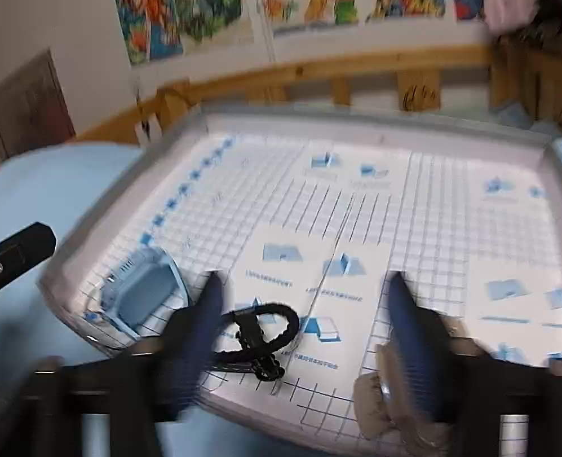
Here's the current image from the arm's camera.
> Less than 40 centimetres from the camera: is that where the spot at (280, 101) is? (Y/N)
N
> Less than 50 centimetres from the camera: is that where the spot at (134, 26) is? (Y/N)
N
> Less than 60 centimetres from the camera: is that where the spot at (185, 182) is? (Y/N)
Y
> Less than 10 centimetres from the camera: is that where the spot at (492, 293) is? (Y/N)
N
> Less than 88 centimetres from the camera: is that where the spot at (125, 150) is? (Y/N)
Y
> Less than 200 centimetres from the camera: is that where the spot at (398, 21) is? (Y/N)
Y
